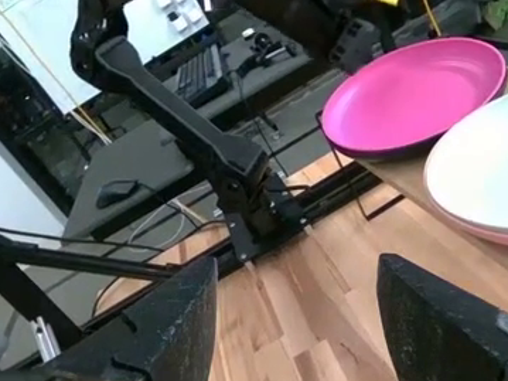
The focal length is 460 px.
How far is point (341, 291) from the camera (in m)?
0.583
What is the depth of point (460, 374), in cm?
7.0
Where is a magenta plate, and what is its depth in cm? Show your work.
Location: (398, 104)
Edge pixels: (338, 149), (485, 42)
Size in pixels = sqrt((485 - 338)^2 + (149 - 42)^2) = 182 px
True size ≈ 20.1 cm
Depth = focal length * true size / size in pixels = 460 * 20.1 / 182 = 50.8 cm
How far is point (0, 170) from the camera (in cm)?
327.3
